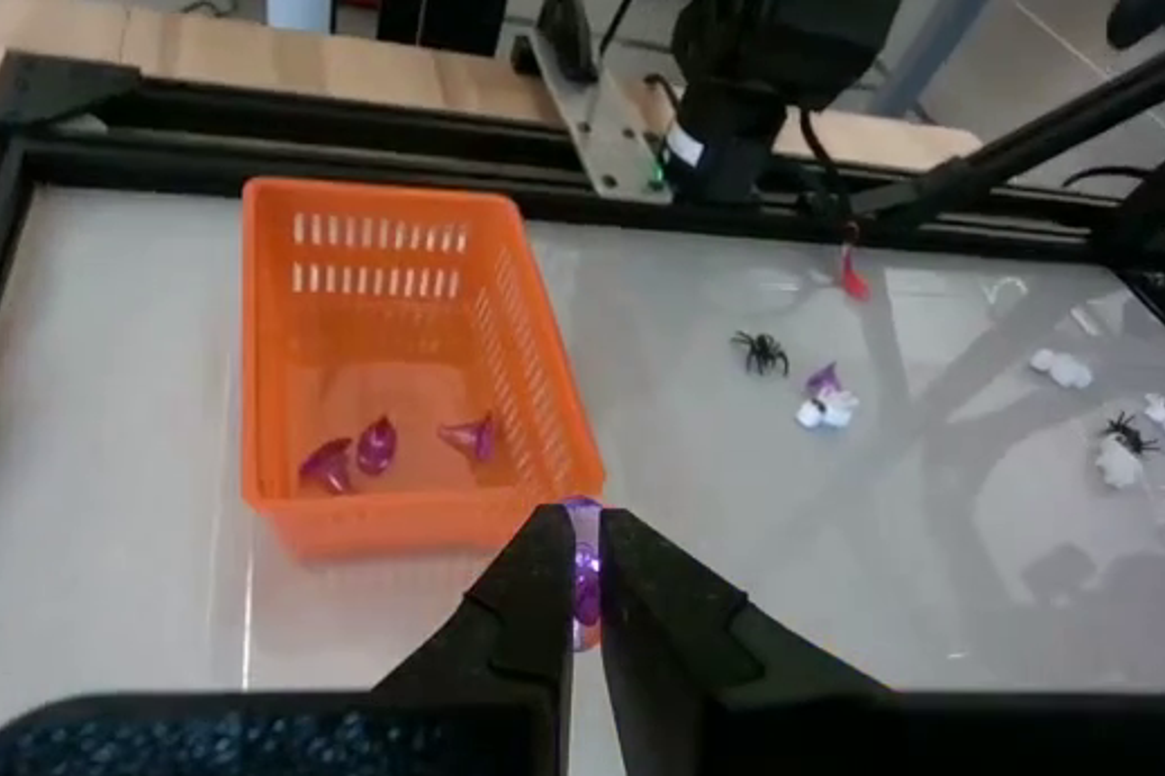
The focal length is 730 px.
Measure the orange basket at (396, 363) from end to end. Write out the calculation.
Real size ≈ 11.3 cm
Edges: (241, 369), (567, 363)
Size in pixels = √((567 - 241)² + (369 - 363)²) = 326 px
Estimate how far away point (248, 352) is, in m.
0.23
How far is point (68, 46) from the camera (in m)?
0.41
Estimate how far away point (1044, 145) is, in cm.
44.8
